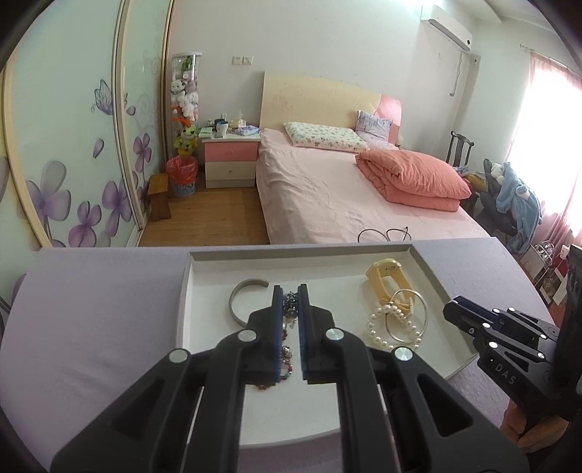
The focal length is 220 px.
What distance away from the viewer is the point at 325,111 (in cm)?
185.2

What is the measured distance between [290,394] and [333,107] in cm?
220.5

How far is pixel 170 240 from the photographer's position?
4.301 ft

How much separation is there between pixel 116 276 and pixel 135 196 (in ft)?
4.121

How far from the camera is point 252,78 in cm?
158.1

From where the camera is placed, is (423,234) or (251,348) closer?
(251,348)

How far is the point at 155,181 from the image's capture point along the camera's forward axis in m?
1.423

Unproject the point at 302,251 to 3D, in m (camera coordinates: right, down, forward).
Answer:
(0.016, 0.018, 0.284)

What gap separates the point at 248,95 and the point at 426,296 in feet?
6.648

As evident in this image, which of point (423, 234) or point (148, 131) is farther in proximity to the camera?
point (148, 131)

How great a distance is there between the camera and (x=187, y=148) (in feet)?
5.471

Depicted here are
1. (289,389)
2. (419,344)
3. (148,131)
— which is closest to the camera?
(289,389)

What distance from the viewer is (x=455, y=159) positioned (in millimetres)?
2038

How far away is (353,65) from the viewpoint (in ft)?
5.381

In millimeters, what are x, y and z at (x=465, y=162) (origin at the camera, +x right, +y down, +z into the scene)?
(2210, -939, 2054)

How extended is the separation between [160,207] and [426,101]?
9.936ft

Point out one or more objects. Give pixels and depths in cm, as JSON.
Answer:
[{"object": "cuff", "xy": [242, 302], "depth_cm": 24.2}]

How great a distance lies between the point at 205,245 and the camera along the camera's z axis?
1336 mm
